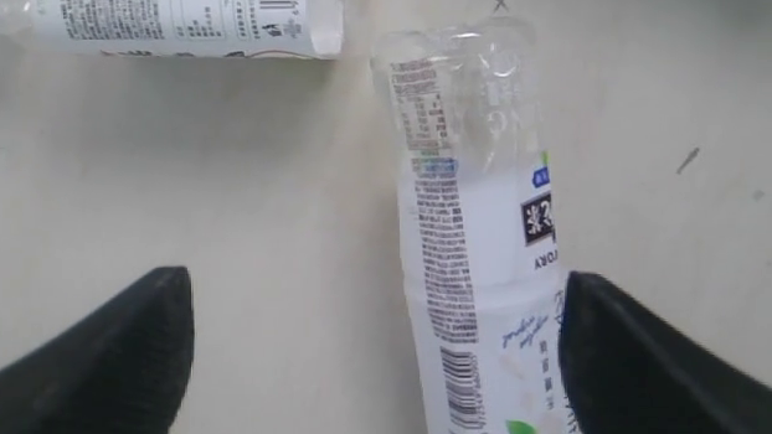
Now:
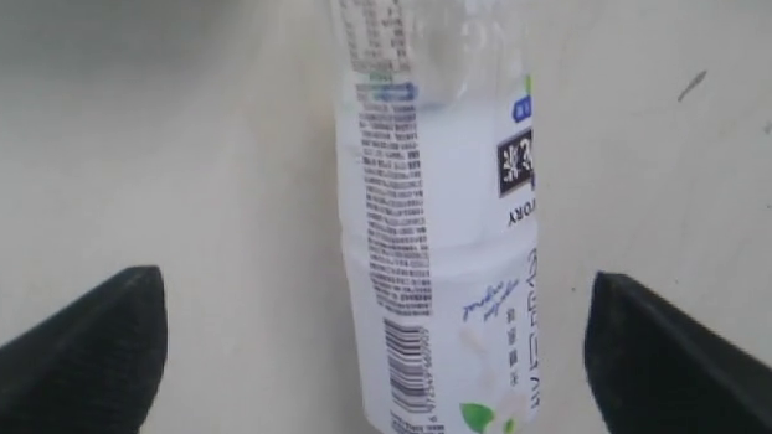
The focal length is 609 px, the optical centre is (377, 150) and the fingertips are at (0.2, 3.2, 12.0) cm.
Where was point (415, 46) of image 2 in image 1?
[453, 129]
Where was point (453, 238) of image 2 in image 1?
[491, 278]
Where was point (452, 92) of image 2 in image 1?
[483, 163]
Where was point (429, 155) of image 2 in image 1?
[468, 211]
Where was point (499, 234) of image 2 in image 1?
[528, 276]
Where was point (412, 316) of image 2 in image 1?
[462, 344]
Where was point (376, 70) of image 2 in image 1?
[426, 147]
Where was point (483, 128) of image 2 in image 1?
[509, 190]
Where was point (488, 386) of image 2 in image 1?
[528, 406]
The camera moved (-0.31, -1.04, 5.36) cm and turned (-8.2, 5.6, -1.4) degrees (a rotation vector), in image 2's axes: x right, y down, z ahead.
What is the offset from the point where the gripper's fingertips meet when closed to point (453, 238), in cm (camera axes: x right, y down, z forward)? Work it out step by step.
Same point in image 1: (491, 278)
Lens distortion: small
With the camera's turn undone = (491, 278) rotated by (8.2, -5.6, 1.4) degrees = (427, 190)
Shift in y = 190 - 238 = -48 px
Pixels from centre = 190 - 150 = 40 px
Depth = (focal length · move down - pixels from centre · move ahead) / shift = (609 · (-1.04) - 40 · 5.36) / (-48) = (-633.36 - 214.4) / (-48) = -847.76 / (-48) = 17.7 cm
Right of the camera = (x - centre x) · depth / focal length = (453 - 377) · 17.7 / 609 = 2.2 cm
Down from the camera = (y - centre y) · depth / focal length = (238 - 150) · 17.7 / 609 = 2.6 cm
From the fingertips = (right, down, depth) - fingertips = (2.2, 2.6, 17.7) - (0.2, 3.2, 12.0) = (2.0, -0.6, 5.7) cm
Is that point where the fingertips would close? no
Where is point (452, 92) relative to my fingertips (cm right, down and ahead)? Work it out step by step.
Same point in image 1: (483, 163)
Lens distortion: small
With the camera's turn undone = (483, 163) rotated by (8.2, -5.6, 1.4) degrees = (424, 78)
Shift in x = 424 - 452 = -28 px
Pixels from centre = 424 - 377 = 47 px
Depth = (focal length · move right - pixels from centre · move ahead) / shift = (609 · (-0.31) - 47 · 5.36) / (-28) = (-188.79 - 251.92) / (-28) = -440.71 / (-28) = 15.7 cm
Right of the camera = (x - centre x) · depth / focal length = (452 - 377) · 15.7 / 609 = 1.9 cm
Down from the camera = (y - centre y) · depth / focal length = (92 - 150) · 15.7 / 609 = -1.5 cm
From the fingertips = (right, down, depth) - fingertips = (1.9, -1.5, 15.7) - (0.2, 3.2, 12.0) = (1.7, -4.7, 3.7) cm
Is that point where the fingertips would close? no
